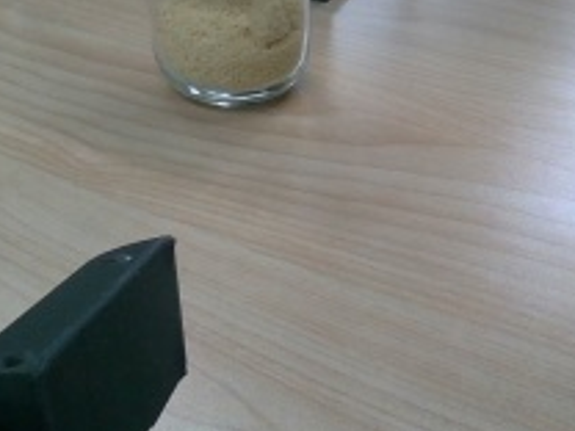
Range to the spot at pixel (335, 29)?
About 29.3 cm.
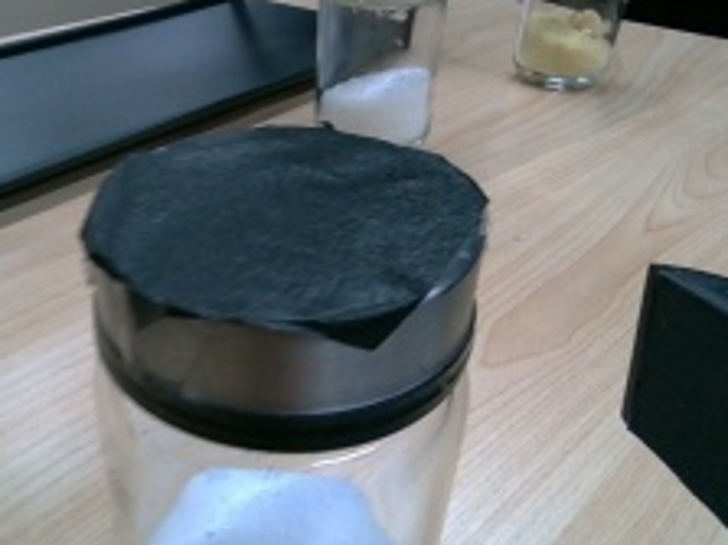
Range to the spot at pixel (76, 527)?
About 17.0 cm.
